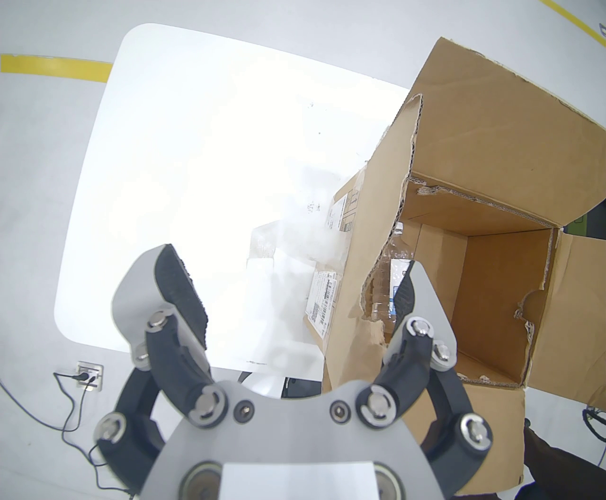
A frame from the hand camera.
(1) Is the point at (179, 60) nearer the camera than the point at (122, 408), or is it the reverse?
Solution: the point at (122, 408)
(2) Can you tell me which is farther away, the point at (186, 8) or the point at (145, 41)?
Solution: the point at (186, 8)
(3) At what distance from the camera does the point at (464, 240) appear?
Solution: approximately 44.7 cm
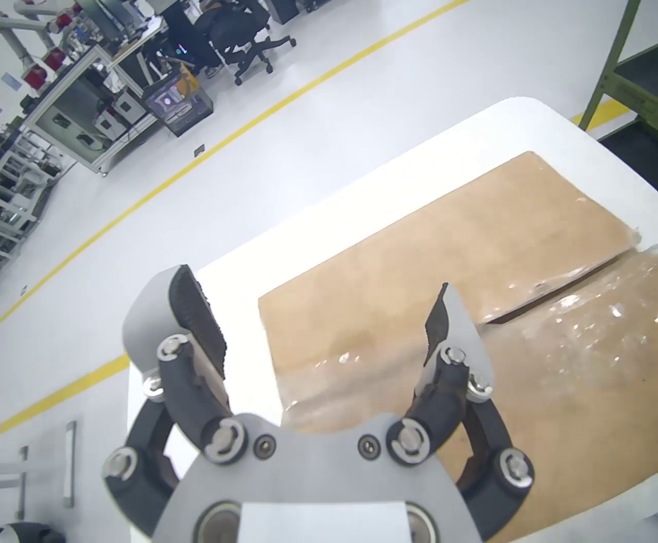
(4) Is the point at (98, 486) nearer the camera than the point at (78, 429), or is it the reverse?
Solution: the point at (98, 486)
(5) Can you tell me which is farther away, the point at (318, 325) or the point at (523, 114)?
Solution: the point at (523, 114)
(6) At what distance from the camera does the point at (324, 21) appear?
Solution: approximately 220.3 cm
